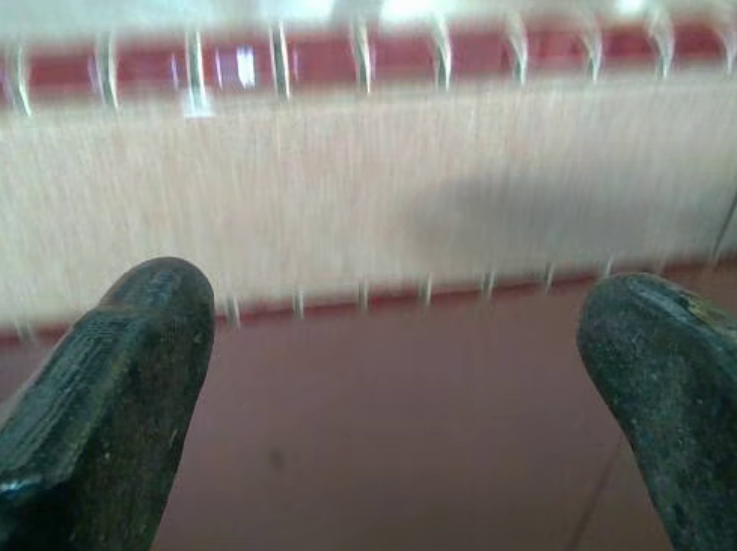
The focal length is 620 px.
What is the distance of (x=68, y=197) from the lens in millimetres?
155

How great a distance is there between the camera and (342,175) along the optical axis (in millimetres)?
164

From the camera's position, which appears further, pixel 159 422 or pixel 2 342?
pixel 2 342

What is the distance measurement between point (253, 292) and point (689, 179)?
0.455 ft

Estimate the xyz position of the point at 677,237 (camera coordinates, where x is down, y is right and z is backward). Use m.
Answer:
(-0.013, 0.102, -0.201)

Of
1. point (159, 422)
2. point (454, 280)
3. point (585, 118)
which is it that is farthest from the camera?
point (454, 280)

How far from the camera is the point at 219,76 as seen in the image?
5.64 inches

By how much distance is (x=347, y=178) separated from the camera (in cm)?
16.4

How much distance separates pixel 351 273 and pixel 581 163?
0.07 m

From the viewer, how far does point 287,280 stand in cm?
18.6

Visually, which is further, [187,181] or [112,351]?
[187,181]

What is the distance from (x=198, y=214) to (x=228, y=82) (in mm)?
39

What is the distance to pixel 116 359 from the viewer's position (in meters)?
0.07

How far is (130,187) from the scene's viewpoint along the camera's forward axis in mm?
155

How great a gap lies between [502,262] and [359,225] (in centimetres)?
5.1

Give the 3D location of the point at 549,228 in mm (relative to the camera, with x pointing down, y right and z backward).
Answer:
(-15, 56, -188)

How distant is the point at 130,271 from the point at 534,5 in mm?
144

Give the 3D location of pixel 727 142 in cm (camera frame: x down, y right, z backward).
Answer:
(-4.0, 10.7, -17.9)

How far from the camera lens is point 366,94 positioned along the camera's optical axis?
149mm

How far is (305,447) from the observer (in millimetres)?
335

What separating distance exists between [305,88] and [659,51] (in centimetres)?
9.6

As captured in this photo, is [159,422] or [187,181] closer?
[159,422]

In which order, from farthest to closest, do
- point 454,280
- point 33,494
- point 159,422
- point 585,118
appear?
point 454,280 → point 585,118 → point 159,422 → point 33,494
